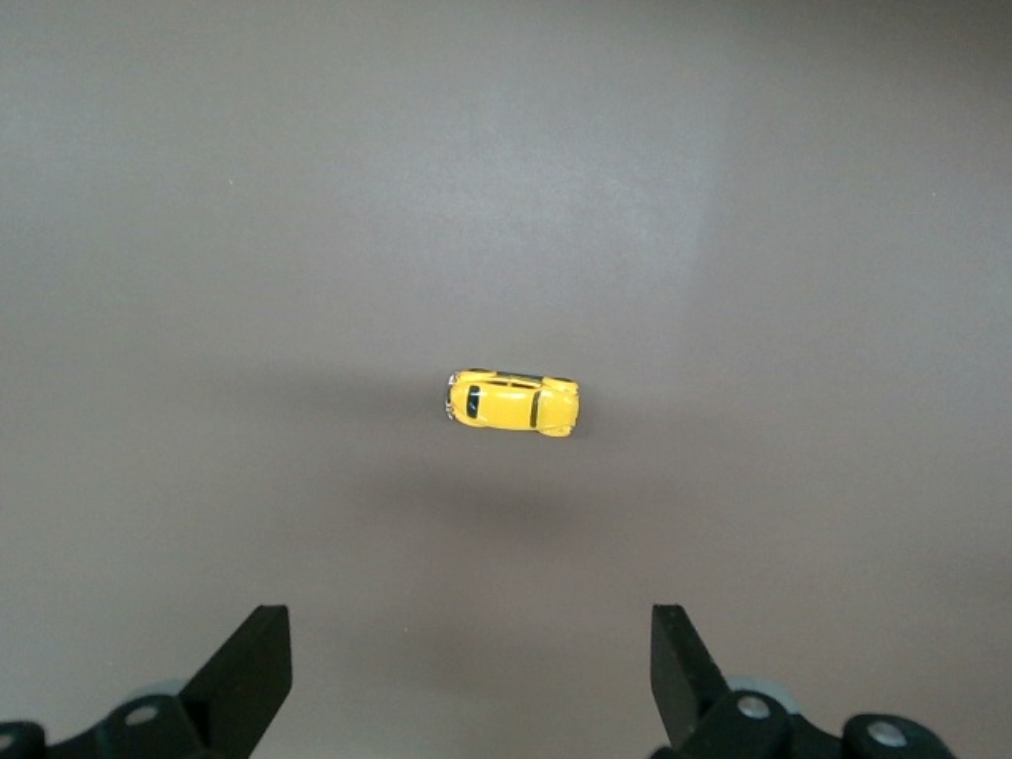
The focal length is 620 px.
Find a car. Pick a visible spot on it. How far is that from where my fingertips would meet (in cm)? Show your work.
Where the fingertips would meet: at (472, 618), depth ≈ 16.4 cm
Car: at (511, 402), depth ≈ 48.4 cm
Forward = object depth - fingertip depth = 48.4 - 16.4 = 32.0 cm
Right of the fingertips ≈ 1.1 cm
Down from the fingertips ≈ -5.0 cm
Straight-line distance = √(forward² + right² + down²) = √(32.0² + 1.1² + (-5.0)²) = 32.4 cm
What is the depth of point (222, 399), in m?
0.516
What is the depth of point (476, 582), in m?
0.544
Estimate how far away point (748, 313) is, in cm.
51.1
